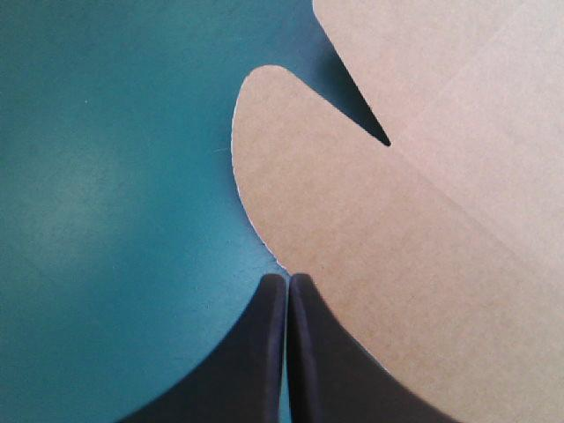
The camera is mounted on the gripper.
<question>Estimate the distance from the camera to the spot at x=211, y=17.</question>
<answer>31.4 cm</answer>
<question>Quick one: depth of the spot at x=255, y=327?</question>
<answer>8.9 cm</answer>
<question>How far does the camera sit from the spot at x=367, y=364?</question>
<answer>7.7 cm</answer>
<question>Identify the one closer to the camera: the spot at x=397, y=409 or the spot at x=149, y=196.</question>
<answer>the spot at x=397, y=409</answer>
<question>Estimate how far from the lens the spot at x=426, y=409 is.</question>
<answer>6.3 cm</answer>
